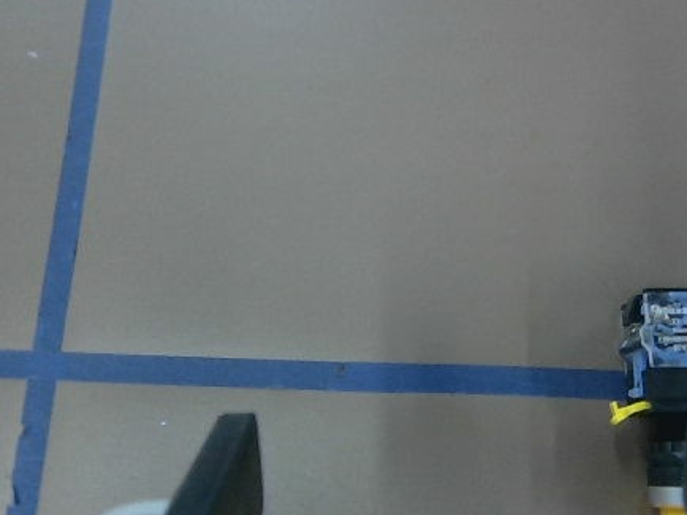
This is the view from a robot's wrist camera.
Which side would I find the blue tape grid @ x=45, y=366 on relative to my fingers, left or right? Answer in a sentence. In the photo, the blue tape grid @ x=45, y=366 is found to the left of the gripper.
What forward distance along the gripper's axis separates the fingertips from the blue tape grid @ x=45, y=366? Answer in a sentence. Counting only the direction the gripper points, the blue tape grid @ x=45, y=366 is ahead of the jaw tips by 0.089 metres.
